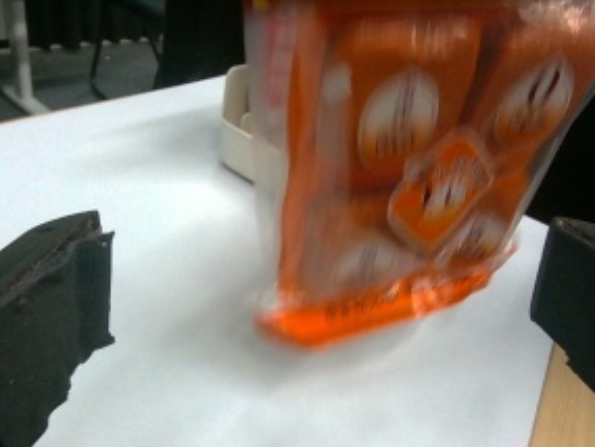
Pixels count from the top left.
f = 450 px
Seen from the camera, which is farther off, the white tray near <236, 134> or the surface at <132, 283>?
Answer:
the white tray near <236, 134>
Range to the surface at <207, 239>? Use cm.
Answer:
35.9 cm
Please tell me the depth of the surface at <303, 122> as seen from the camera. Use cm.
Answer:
16.6 cm
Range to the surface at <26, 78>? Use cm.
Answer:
159.4 cm
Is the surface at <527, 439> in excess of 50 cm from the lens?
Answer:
nope
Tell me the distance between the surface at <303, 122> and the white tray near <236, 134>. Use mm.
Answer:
258 mm
